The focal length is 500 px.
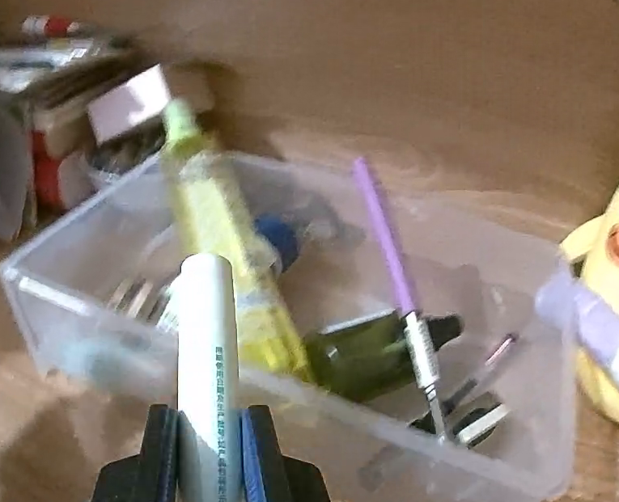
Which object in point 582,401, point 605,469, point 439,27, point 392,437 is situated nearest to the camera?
point 392,437

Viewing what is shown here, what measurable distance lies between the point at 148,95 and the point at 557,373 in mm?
303

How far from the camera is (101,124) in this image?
0.345 metres

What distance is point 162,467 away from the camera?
0.281 ft

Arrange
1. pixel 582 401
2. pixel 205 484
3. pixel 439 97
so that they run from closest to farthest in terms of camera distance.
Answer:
pixel 205 484
pixel 582 401
pixel 439 97

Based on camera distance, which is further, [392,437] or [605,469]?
[605,469]

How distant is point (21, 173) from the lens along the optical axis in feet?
1.113

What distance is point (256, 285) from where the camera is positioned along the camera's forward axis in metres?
0.238

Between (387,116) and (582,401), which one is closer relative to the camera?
(582,401)

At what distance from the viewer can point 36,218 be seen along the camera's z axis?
363 millimetres

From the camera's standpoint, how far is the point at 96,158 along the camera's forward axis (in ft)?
1.154

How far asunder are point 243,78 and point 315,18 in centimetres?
7.9

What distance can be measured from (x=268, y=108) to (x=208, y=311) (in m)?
0.288

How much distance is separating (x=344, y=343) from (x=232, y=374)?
4.53 inches

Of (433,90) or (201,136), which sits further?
(433,90)

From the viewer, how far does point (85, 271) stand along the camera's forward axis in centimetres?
25.7

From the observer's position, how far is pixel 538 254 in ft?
0.890

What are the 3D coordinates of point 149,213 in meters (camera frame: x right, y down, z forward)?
(-0.100, -0.025, 0.305)

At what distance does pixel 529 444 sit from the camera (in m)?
0.195

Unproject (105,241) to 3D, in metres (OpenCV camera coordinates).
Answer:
(-0.116, -0.007, 0.269)

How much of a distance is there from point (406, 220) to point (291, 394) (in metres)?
0.157

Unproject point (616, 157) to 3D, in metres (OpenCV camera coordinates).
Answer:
(0.224, -0.071, 0.306)

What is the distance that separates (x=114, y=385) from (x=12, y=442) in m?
0.065
